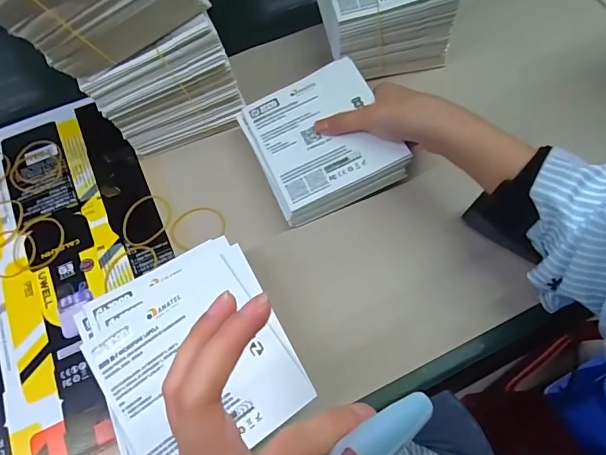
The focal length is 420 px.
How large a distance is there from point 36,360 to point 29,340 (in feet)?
0.062

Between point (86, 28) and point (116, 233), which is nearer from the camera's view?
point (86, 28)

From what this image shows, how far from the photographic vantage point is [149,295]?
0.300 m

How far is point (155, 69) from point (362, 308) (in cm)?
26.0

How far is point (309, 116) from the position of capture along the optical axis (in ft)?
1.253

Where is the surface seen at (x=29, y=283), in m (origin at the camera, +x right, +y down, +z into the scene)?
(-0.237, 0.049, 0.362)

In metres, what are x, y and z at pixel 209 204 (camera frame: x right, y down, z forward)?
(-0.088, -0.022, 0.393)

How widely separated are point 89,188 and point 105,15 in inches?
6.75

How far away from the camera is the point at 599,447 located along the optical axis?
1.672ft

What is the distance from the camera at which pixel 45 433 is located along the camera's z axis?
12.35 inches

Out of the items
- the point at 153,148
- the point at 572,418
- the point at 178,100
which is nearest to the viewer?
the point at 178,100

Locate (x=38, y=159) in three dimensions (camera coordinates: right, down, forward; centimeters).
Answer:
(-26.1, -6.7, 41.3)

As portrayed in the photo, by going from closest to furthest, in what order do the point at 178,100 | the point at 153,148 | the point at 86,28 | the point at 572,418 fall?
the point at 86,28 < the point at 178,100 < the point at 153,148 < the point at 572,418

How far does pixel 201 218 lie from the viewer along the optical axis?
0.385 m

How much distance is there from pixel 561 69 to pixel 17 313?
0.657 m

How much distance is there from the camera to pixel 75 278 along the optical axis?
363 mm

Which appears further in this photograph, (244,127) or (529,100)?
(529,100)

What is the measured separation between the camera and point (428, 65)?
0.447 meters

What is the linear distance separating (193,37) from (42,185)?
0.210 metres

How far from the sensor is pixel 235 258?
12.15 inches

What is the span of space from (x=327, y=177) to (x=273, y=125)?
0.076 meters

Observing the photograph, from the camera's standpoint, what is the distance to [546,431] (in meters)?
0.756
